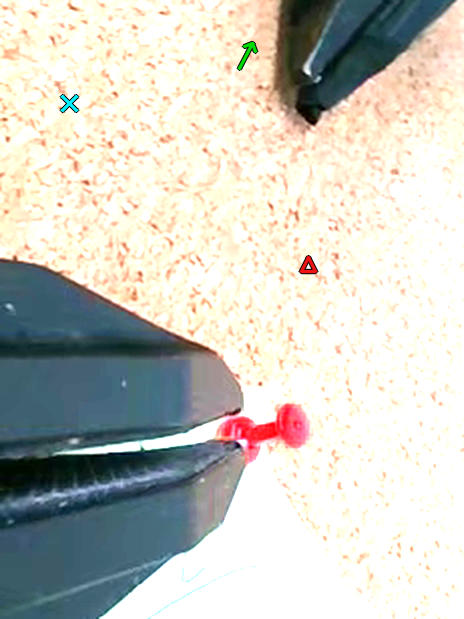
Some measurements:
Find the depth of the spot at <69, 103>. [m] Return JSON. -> {"result_m": 0.115}
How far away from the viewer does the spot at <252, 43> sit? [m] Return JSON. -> {"result_m": 0.143}
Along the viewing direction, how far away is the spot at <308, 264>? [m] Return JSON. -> {"result_m": 0.144}
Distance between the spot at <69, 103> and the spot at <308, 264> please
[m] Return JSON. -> {"result_m": 0.052}
